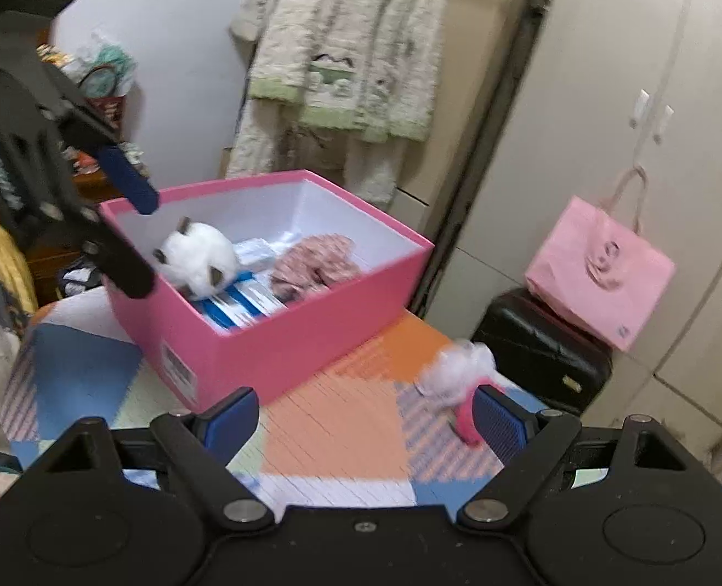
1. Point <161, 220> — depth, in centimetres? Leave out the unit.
36.8
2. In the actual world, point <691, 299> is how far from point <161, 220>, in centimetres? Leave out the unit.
112.1
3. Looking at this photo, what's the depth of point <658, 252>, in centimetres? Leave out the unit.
76.6
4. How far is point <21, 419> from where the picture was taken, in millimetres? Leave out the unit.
225
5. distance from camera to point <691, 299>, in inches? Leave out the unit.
31.1
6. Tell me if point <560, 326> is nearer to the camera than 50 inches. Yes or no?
Yes.
